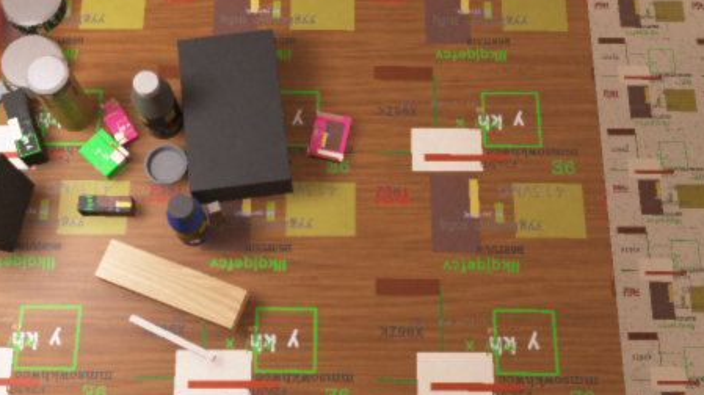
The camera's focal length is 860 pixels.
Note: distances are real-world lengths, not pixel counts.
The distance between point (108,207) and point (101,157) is 7.2 cm.
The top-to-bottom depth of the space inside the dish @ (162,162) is 1.0 cm.
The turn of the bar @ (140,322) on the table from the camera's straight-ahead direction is 70 degrees.
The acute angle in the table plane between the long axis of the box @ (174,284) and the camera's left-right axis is 20 degrees.
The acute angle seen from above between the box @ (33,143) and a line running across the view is 68 degrees.
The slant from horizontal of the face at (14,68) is 0 degrees.
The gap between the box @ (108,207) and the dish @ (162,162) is 3.3 cm.
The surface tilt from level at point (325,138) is 0 degrees.
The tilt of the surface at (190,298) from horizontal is 0 degrees.
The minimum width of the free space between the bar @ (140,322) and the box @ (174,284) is 2.6 cm.
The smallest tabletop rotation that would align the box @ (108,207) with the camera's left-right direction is 1 degree.
